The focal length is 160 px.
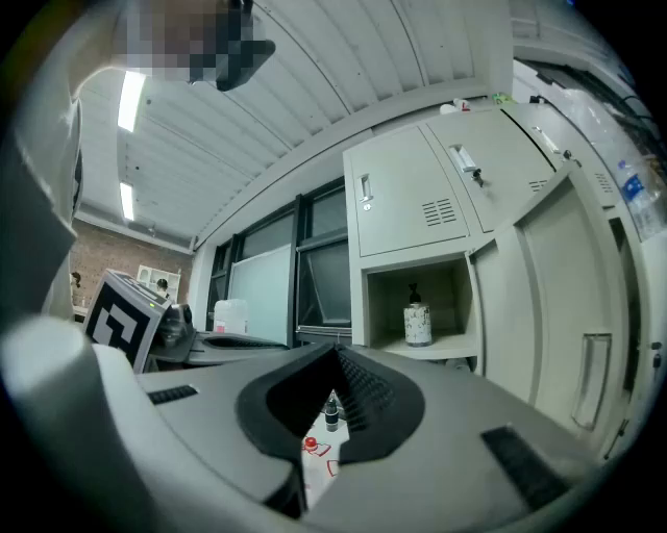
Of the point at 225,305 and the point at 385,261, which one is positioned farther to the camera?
the point at 225,305

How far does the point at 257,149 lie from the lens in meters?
1.352

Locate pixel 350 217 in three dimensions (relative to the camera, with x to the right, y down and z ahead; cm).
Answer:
(4.6, -13.8, 43.7)

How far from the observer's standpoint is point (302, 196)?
5.715 feet

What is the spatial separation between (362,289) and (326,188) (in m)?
1.579

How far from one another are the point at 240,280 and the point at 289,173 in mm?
1641

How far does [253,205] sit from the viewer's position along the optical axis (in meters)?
1.866

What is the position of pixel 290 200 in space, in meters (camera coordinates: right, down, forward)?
(-0.550, -0.804, 1.829)

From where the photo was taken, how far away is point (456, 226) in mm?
282

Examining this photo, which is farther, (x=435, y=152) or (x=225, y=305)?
(x=225, y=305)

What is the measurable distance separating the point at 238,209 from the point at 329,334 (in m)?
2.046

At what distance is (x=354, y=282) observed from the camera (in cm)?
38.4

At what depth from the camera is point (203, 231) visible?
2694 millimetres

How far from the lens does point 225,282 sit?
7.323 ft

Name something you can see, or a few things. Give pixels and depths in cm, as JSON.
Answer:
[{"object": "patterned label", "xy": [417, 324], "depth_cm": 36.2}]

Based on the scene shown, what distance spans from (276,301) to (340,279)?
73.6cm

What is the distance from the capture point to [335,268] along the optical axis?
55.79 inches

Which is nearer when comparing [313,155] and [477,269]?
[477,269]
